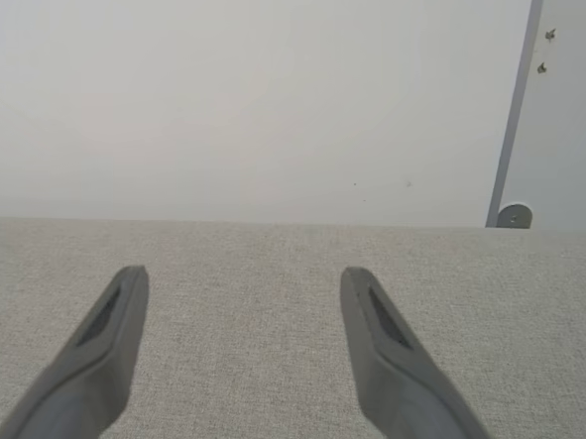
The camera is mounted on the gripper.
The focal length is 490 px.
**depth of point (411, 138)
Measure in centimeters. Just the number.**
59.7

**How far does the camera sit from point (187, 302)? Measure in centimeters. Just the number.**
34.2

**Depth reading at point (153, 101)? Measure in centimeters. Just the number.**
57.5

**What depth would a depth sensor at the camera report for point (16, 64)? Measure in centimeters. Just the number.**
54.2

